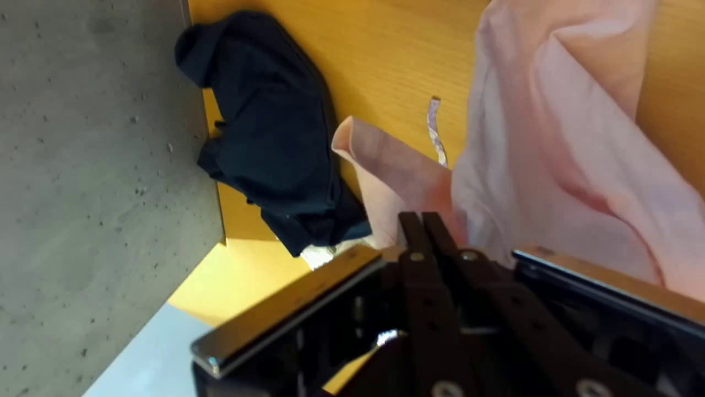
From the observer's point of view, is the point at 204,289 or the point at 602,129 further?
the point at 204,289

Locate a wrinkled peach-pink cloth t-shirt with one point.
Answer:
[542,165]

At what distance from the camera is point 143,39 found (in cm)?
44.1

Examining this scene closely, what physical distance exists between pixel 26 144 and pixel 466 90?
403 mm

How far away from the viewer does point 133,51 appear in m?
0.432

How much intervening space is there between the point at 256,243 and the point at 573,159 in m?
0.582

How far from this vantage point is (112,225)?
1.608ft

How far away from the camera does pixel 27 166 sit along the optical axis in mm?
365

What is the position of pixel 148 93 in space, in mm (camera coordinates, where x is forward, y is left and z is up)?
(474, 239, 125)

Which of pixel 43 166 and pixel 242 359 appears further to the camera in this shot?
pixel 43 166

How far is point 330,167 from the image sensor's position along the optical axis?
1.526 ft

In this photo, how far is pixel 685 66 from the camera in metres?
0.301

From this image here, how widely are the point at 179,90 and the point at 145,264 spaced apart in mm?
253

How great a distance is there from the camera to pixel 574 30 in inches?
11.39

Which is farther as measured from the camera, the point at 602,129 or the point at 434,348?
the point at 602,129

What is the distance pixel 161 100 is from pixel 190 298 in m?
0.734

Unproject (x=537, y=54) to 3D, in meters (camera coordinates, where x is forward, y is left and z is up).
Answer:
(0.290, -0.132, 0.104)

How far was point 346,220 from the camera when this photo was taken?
20.54 inches
